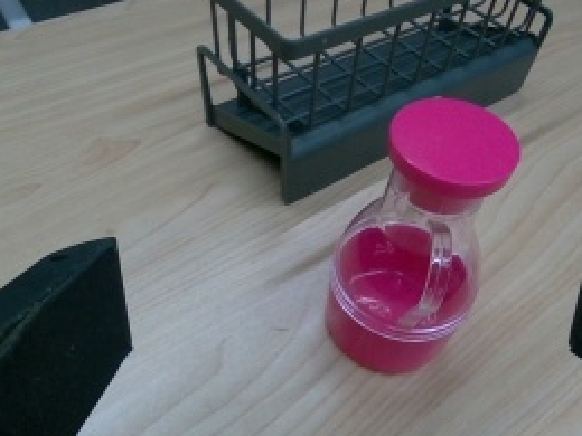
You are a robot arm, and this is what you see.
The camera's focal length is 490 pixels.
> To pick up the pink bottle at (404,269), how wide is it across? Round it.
~5cm.
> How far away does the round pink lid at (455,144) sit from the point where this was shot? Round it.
~16cm.
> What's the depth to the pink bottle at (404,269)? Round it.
~19cm.
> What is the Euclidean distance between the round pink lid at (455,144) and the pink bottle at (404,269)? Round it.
~5cm.
